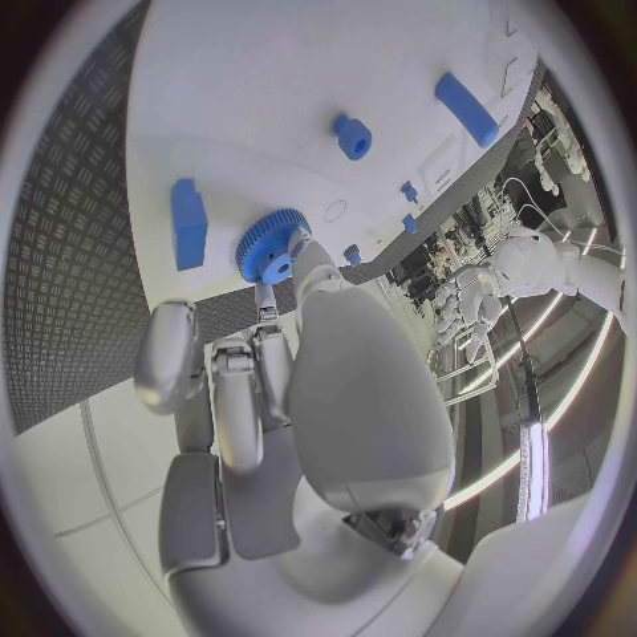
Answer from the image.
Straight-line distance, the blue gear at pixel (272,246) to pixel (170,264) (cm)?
6.8 centimeters.
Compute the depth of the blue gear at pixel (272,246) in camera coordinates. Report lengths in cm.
11.6 centimeters.
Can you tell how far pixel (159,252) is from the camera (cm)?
7.7 centimeters.
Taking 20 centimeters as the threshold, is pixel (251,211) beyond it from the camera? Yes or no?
No.
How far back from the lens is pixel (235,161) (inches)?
2.5 inches.
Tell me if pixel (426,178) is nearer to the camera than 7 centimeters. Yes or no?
No.
